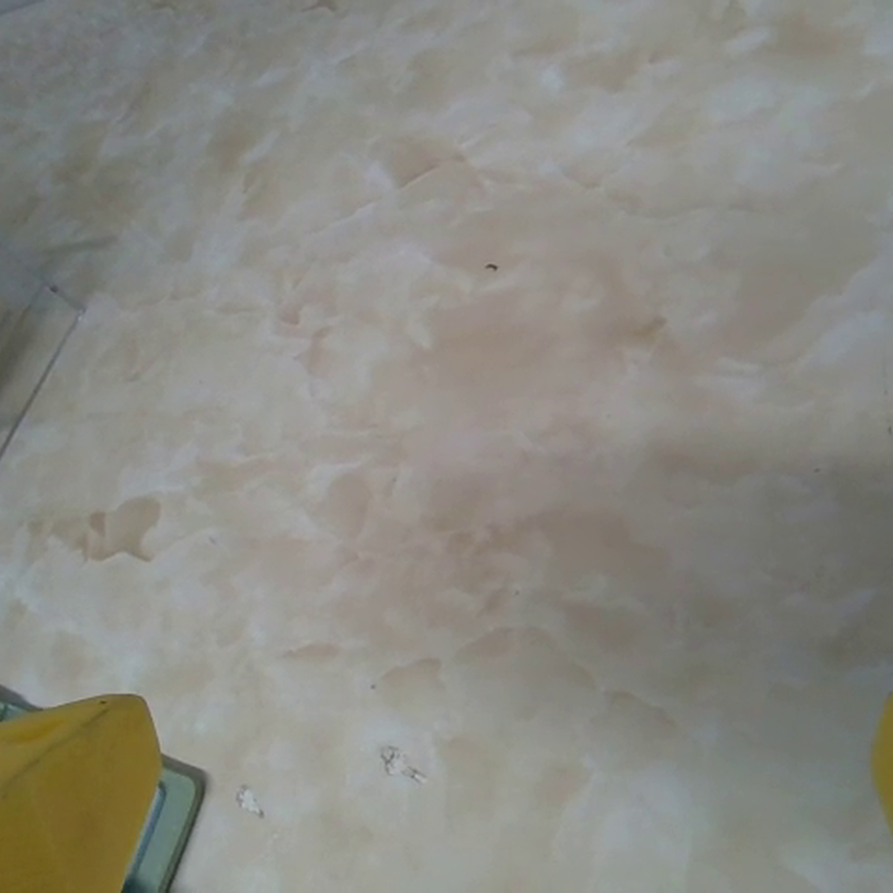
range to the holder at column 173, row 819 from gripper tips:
18.6 cm
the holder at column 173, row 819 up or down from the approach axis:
down
